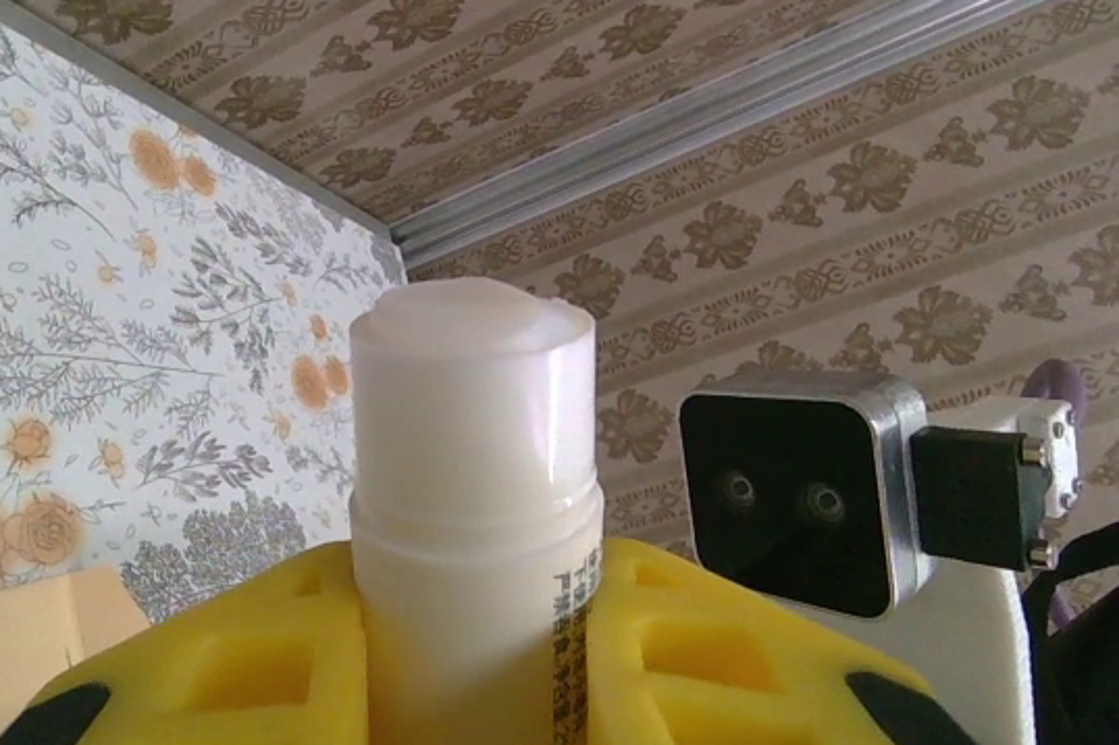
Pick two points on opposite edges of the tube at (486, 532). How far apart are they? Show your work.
Real size ~ 2.3 cm
Opposite edges: (352, 534), (601, 531)
Apparent size = sqrt((601 - 352)**2 + (534 - 531)**2) = 249 px
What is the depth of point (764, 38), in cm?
71.0
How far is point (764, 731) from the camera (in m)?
0.058
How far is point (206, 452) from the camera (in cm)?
44.8
